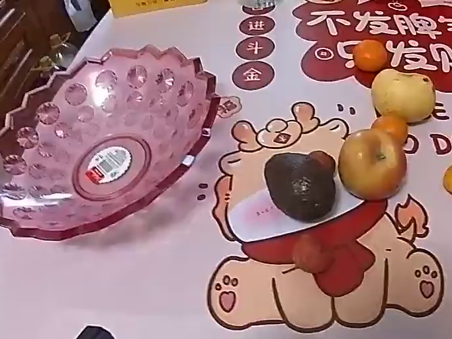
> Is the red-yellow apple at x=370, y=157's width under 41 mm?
no
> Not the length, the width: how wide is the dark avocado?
59 mm or so.
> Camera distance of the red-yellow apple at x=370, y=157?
Around 353 mm.
